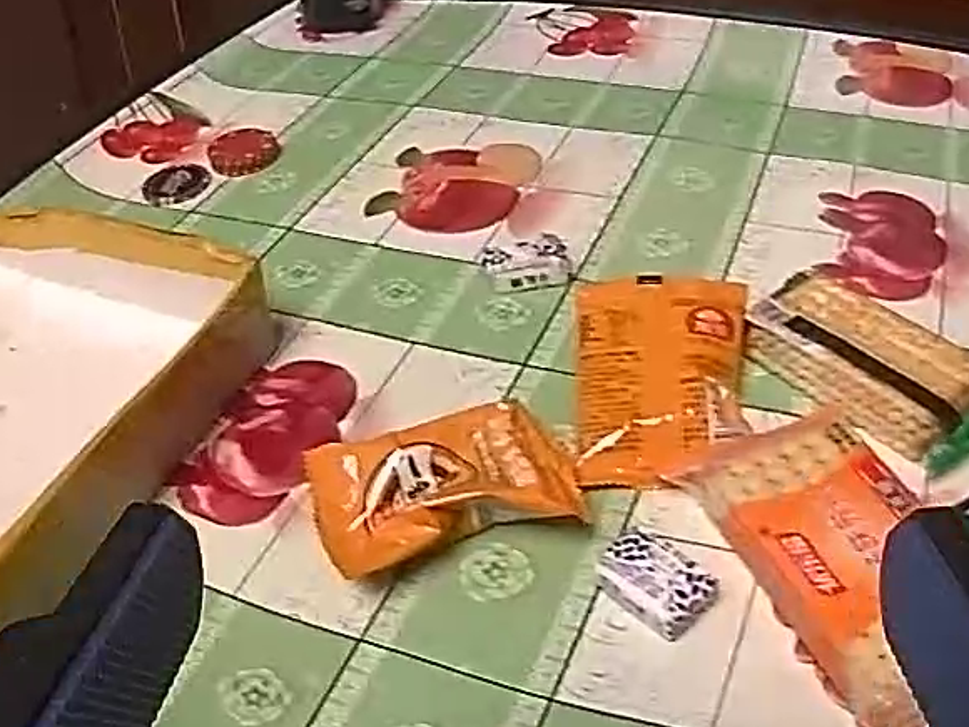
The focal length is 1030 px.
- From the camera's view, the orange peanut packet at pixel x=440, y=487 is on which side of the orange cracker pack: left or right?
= left
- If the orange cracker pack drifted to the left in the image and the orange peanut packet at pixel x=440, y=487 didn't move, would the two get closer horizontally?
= yes
